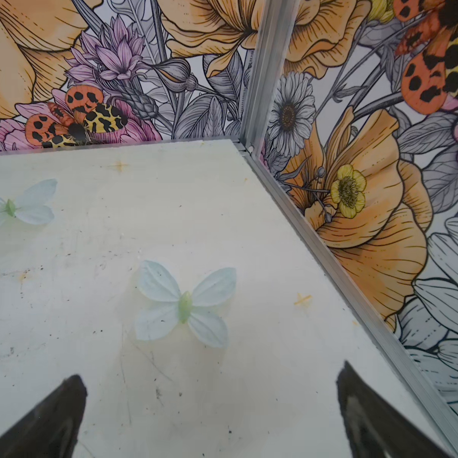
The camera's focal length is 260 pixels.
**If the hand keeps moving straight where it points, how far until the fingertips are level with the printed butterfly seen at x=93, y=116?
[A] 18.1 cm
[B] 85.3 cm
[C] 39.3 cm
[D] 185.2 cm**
C

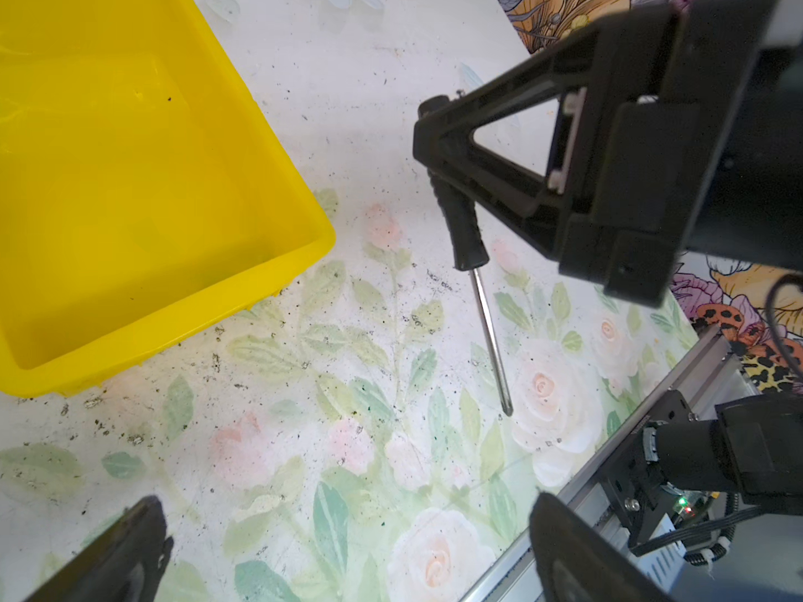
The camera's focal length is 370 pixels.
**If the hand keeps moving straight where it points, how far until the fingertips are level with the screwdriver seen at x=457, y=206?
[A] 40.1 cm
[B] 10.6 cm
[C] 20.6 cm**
B

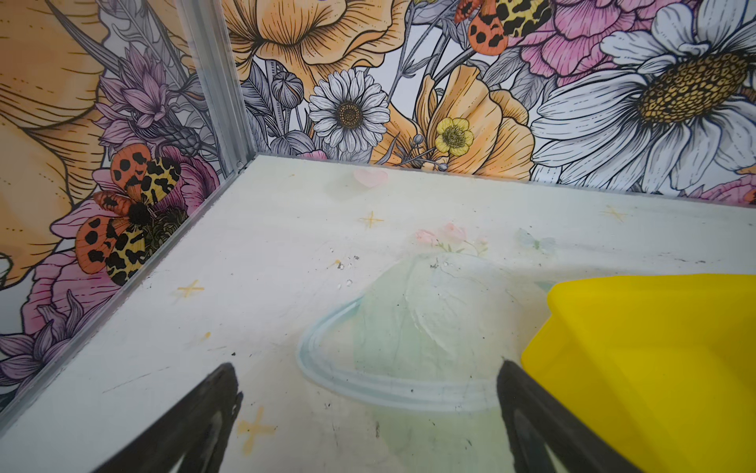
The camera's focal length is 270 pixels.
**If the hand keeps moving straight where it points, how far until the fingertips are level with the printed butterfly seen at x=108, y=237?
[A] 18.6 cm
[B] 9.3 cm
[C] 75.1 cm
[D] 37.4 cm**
A

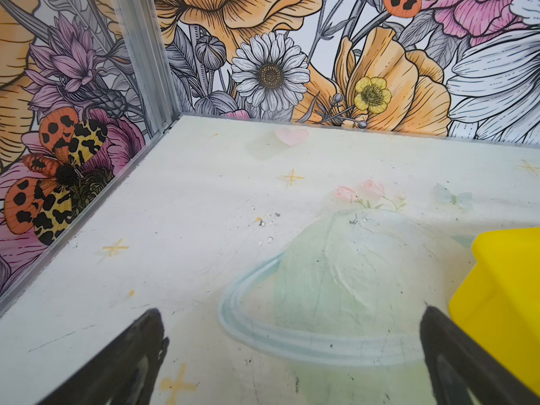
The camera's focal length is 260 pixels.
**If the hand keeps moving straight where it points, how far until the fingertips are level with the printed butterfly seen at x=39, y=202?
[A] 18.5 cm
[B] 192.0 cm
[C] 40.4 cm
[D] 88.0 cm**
A

